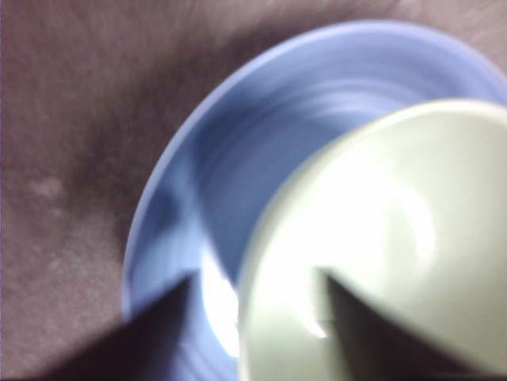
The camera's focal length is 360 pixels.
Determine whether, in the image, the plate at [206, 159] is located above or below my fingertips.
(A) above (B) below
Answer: A
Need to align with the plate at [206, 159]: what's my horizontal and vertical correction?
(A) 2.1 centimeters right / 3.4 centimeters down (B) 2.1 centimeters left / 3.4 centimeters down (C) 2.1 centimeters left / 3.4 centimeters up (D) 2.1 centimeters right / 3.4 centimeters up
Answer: C
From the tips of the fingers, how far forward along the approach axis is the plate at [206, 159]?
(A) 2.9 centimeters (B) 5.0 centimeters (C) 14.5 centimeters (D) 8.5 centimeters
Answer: A
